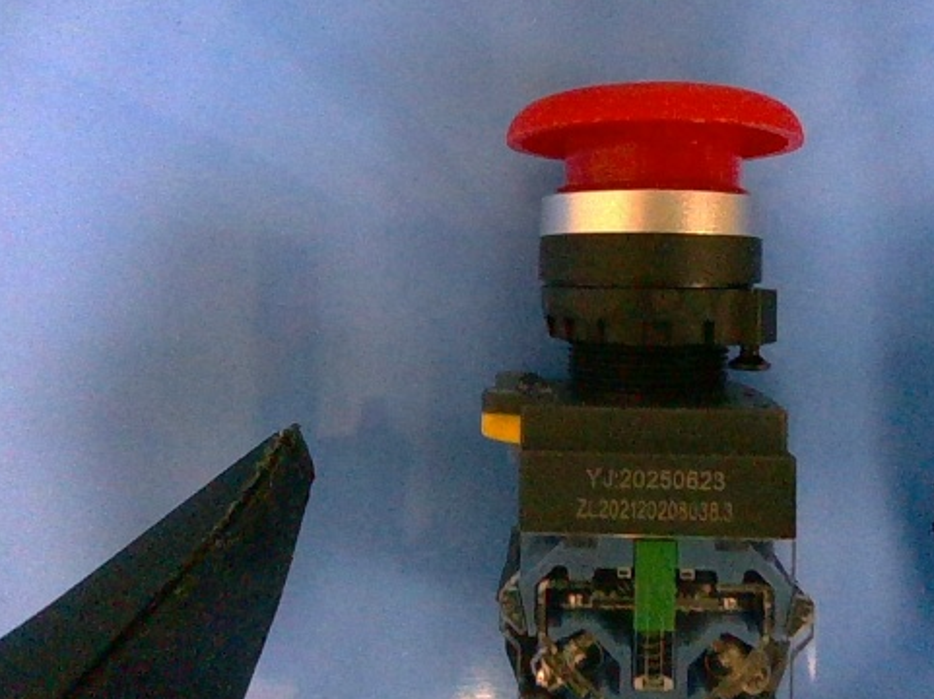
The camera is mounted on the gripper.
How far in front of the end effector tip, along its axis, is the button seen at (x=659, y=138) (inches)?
0.4in
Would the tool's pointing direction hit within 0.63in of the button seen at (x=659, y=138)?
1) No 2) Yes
1
